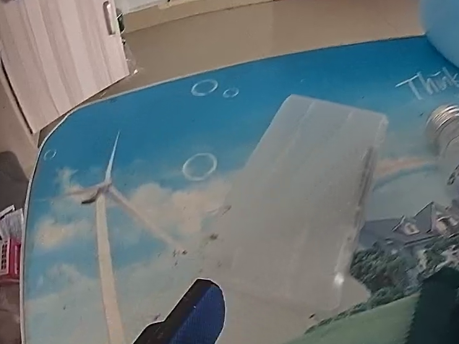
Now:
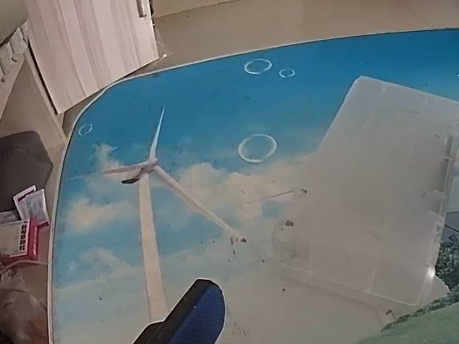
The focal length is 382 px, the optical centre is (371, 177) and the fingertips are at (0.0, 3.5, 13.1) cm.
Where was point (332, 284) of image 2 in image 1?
[259, 291]
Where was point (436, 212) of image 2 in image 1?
[348, 224]
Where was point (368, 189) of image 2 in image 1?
[286, 203]
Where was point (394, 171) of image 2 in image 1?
[311, 185]
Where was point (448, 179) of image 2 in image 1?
[363, 191]
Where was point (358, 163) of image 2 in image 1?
[278, 179]
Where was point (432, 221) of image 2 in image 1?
[342, 233]
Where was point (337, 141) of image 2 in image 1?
[262, 159]
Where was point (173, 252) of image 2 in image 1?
[125, 266]
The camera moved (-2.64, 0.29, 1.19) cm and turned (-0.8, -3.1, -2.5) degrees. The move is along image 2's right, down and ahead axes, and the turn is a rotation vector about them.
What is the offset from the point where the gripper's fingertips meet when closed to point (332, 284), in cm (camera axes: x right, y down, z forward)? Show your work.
In image 1: (259, 291)
Lens distortion: too large to triangulate
Depth by eye: about 14.4 cm
Right of the camera: about -1.5 cm
Down from the camera: about 4.2 cm
Offset = (right, down, depth) - fingertips = (-1.5, 4.2, 14.4) - (0.0, 3.5, 13.1) = (-1.5, 0.7, 1.3) cm
Between the fingers? maybe
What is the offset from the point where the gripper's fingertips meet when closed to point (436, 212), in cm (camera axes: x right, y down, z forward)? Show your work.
In image 1: (348, 224)
Lens distortion: small
Corrected for the turn = (348, 224) rotated by (0.8, 3.1, 2.5) degrees = (367, 218)
Shift in x = 367 - 436 = -69 px
Pixels from centre = 367 - 371 = -4 px
Depth = (focal length * move right - pixels from centre * move ahead) / shift = (382 * (-2.64) - (-4) * 1.19) / (-69) = (-1008.48 - (-4.76)) / (-69) = -1003.72 / (-69) = 14.5 cm
Right of the camera = (x - centre x) * depth / focal length = (436 - 371) * 14.5 / 382 = 2.5 cm
Down from the camera = (y - centre y) * depth / focal length = (212 - 177) * 14.5 / 382 = 1.3 cm
Offset = (right, down, depth) - fingertips = (2.5, 1.3, 14.5) - (0.0, 3.5, 13.1) = (2.5, -2.2, 1.4) cm
Between the fingers? no
